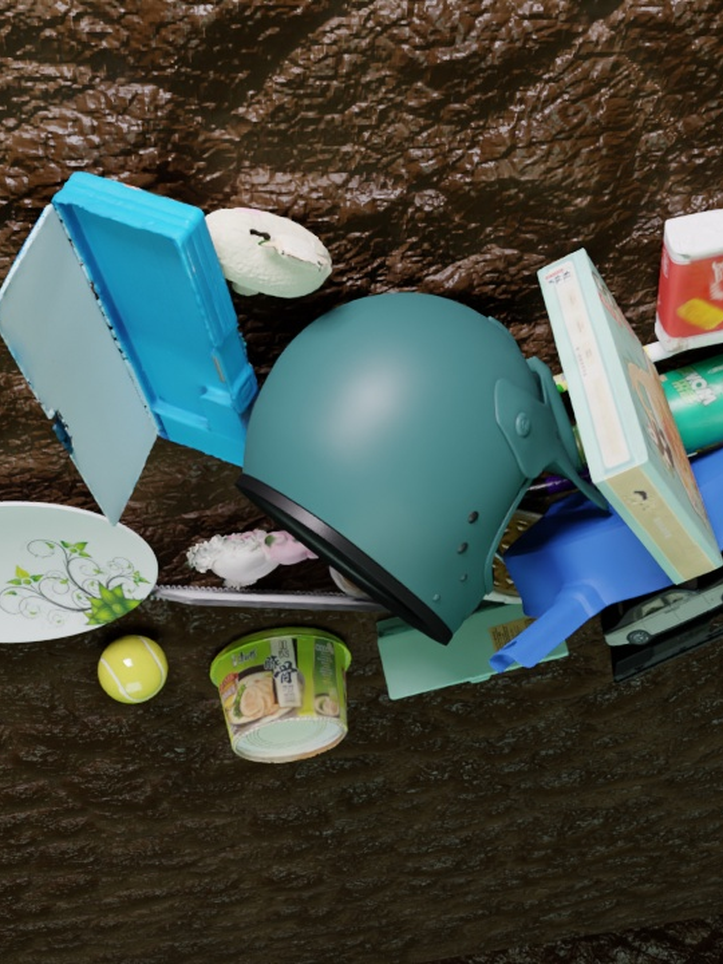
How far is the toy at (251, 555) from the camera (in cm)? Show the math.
Edges: (190, 566), (310, 551)
Real span ≈ 10.4 cm
Span in the image = √((310 - 190)² + (566 - 551)²) = 121 px
Focal length ≈ 1230 px
Distance from the camera = focal length · real span / span in the image = 1230 · 10.4 / 121 = 105.7 cm
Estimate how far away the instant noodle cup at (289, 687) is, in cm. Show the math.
Edges: (210, 669), (348, 669)
Real span ≈ 14.3 cm
Span in the image = 348 - 210 = 138 px
Distance from the camera = focal length · real span / span in the image = 1230 · 14.3 / 138 = 127.5 cm
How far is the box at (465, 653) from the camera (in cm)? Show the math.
Edges: (378, 651), (531, 620)
Real span ≈ 16.0 cm
Span in the image = √((531 - 378)² + (651 - 620)²) = 156 px
Distance from the camera = focal length · real span / span in the image = 1230 · 16.0 / 156 = 126.2 cm
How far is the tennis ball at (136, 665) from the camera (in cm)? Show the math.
Edges: (97, 669), (168, 669)
Real span ≈ 6.8 cm
Span in the image = 168 - 97 = 71 px
Distance from the camera = focal length · real span / span in the image = 1230 · 6.8 / 71 = 117.8 cm
